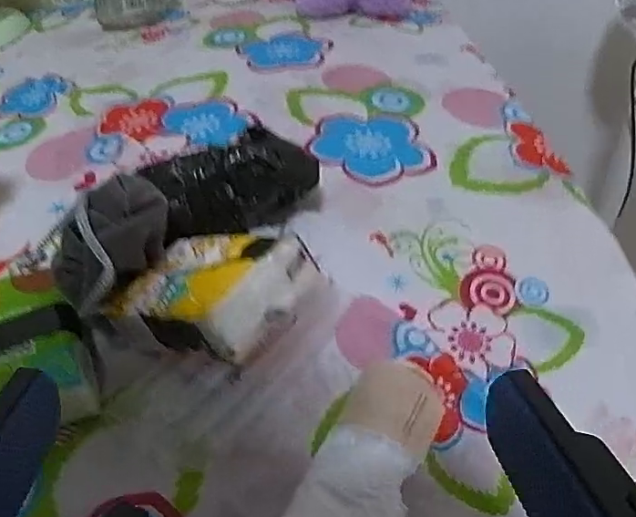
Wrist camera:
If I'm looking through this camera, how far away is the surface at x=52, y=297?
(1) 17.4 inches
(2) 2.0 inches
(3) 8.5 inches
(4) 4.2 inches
(3) 8.5 inches

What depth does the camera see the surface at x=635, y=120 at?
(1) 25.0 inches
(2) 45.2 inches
(1) 25.0 inches

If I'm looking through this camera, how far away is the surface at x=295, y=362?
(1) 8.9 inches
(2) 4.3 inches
(1) 8.9 inches

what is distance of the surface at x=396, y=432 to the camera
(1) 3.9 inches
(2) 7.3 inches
(2) 7.3 inches

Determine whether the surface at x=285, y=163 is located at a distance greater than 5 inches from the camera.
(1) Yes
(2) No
(1) Yes

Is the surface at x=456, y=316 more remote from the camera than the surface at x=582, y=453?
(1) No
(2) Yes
(2) Yes

